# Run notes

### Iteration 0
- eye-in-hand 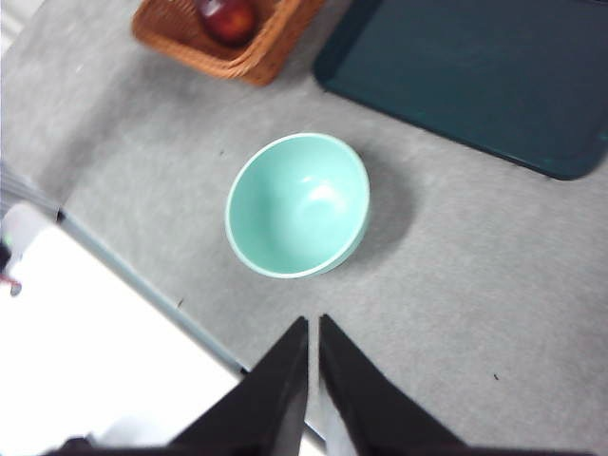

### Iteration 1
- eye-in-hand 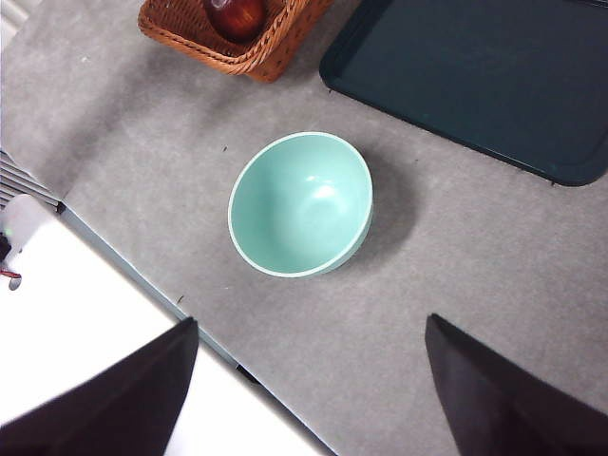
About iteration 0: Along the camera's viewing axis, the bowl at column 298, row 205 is 38.5 cm out.
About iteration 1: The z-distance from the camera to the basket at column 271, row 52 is 39.5 cm.
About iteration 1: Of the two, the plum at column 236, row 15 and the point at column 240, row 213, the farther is the plum at column 236, row 15.
